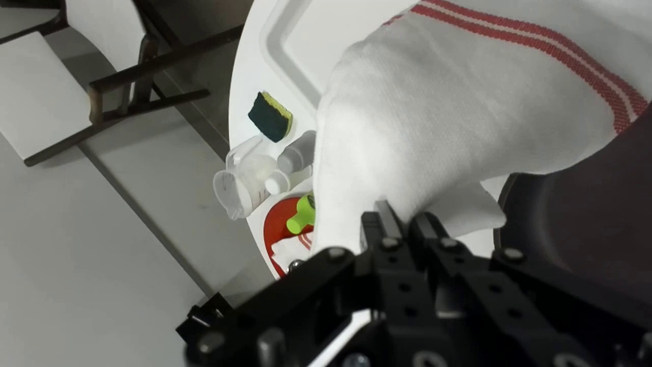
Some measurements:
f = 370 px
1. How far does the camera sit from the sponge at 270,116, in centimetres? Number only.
55.4
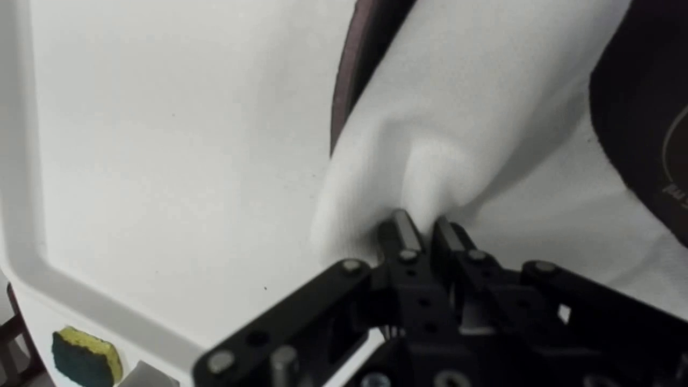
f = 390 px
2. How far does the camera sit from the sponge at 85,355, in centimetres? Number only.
37.4
